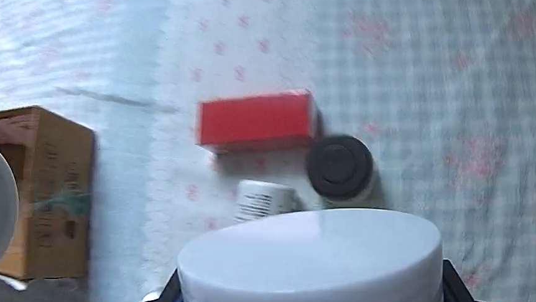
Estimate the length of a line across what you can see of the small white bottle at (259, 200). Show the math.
Real size ≈ 5.2 cm
Endpoints: (237, 200), (300, 200)
Apparent size = 300 - 237 = 63 px
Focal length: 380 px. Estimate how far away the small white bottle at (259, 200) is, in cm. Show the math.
Depth = focal length · real size / apparent size = 380 · 5.2 / 63 = 31.4 cm
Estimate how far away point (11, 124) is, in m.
0.331
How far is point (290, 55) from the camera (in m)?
0.363
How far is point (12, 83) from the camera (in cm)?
43.5
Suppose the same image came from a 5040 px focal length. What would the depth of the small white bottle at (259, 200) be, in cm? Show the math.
Depth = focal length · real size / apparent size = 5040 · 5.2 / 63 = 416.0 cm
